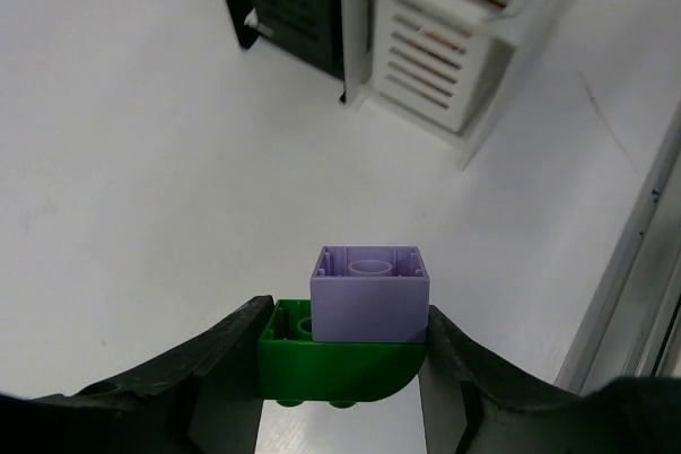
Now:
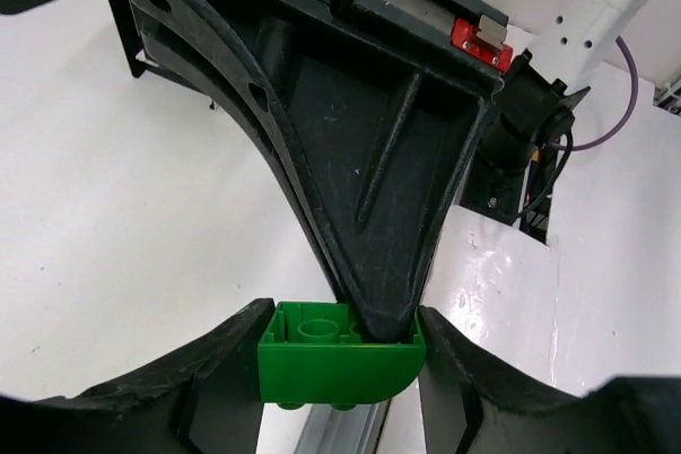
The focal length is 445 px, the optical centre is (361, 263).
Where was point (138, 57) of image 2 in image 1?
[247, 21]
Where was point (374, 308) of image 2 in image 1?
moved
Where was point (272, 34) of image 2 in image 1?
moved
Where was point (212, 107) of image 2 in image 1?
[344, 100]
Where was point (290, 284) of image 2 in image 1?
hidden
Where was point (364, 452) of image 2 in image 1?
out of view
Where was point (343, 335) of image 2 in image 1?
moved
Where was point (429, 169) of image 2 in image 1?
moved
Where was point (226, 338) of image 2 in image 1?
on the gripper
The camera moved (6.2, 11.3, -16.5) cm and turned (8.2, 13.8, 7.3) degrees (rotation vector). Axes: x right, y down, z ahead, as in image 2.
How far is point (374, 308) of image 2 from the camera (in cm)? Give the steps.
In image 1: it moved, so can't triangulate
Depth by eye ≈ 13.3 cm
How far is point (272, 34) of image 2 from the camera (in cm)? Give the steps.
In image 1: it moved, so can't triangulate
Depth by eye ≈ 11.3 cm
